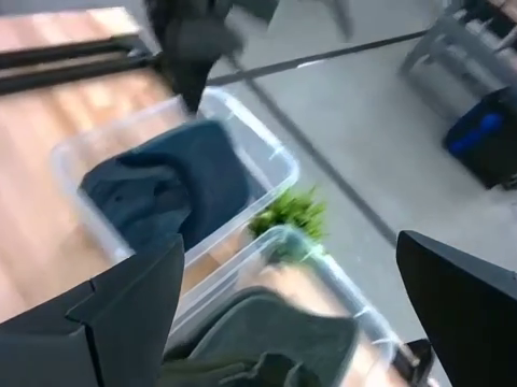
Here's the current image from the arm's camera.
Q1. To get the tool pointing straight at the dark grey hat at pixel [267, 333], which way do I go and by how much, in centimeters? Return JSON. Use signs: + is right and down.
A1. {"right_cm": -0.9, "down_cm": 24.8}

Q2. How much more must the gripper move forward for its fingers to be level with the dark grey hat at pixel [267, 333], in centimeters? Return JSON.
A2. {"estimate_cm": 23.6}

